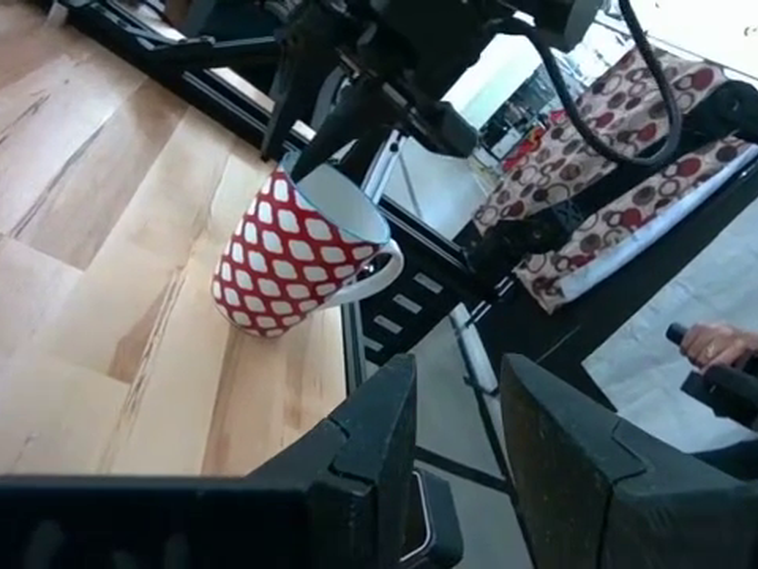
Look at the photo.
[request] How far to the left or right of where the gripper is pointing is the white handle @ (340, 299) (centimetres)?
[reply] 6.6 cm left
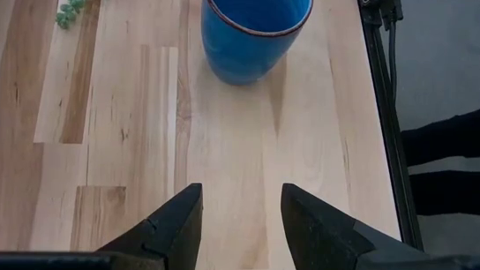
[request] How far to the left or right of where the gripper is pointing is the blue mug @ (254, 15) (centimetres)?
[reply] 2.3 cm right
